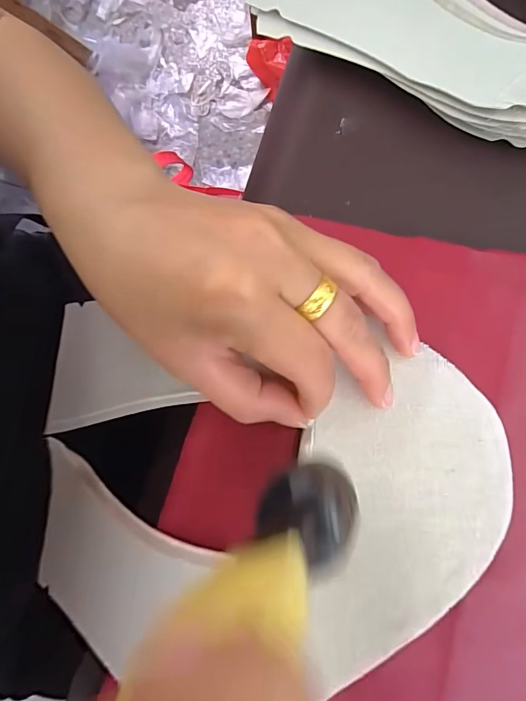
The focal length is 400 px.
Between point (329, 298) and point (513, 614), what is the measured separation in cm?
15.0

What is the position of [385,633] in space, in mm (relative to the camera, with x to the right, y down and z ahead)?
(50, 101, 175)

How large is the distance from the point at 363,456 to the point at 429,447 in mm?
29

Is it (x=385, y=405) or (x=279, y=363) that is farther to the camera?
(x=385, y=405)

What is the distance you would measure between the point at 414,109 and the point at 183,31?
3.700ft

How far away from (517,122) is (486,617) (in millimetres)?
219

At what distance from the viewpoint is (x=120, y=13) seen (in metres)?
1.029

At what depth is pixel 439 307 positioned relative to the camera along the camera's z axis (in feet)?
0.583

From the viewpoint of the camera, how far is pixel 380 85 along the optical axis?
0.190 metres

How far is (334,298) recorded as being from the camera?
14.4cm

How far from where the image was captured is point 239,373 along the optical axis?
0.173 metres

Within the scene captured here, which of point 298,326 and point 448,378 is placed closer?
point 298,326

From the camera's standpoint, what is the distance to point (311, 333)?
0.148 m

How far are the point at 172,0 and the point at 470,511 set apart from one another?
1379 mm

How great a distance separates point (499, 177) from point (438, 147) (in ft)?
0.127

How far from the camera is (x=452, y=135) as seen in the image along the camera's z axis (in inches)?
7.39

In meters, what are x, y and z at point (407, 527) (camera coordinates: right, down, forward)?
(0.063, 0.069, 0.179)

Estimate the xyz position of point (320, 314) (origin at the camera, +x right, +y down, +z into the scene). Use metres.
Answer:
(0.023, -0.015, 0.145)

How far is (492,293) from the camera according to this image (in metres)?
0.172

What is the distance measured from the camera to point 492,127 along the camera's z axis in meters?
0.170
